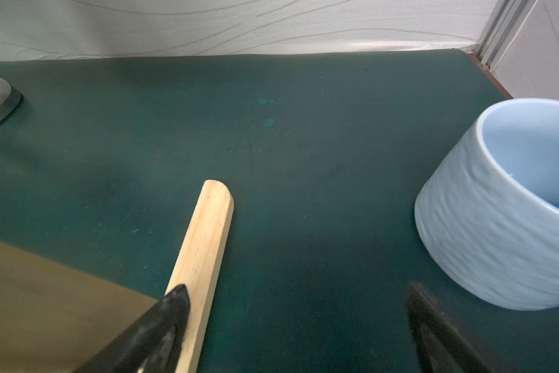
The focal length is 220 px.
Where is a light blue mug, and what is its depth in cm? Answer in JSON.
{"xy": [516, 201], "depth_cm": 10.9}
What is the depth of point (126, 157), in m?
0.257
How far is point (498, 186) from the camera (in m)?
0.114
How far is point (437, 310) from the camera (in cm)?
8.0
